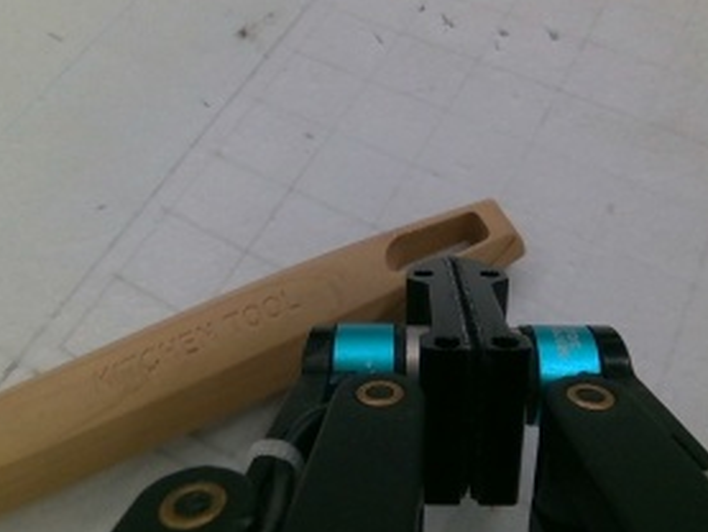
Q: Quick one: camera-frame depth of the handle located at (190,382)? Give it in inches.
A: 4.1 in
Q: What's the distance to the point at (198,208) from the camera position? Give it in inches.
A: 5.5 in
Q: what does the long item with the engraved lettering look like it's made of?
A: light brown wood
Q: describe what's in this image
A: A black robot gripper with shiny blue parts is in front of a wooden handle engraved "KITCHEN TOOL", lying on a pale, scuffed surface marked with a faint grid.
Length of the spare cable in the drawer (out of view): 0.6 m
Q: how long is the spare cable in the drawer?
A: The spare cable is 0.6 m long.
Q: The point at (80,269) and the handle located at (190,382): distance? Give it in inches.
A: 2.0 in
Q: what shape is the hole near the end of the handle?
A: It's an elongated slot with rounded ends.
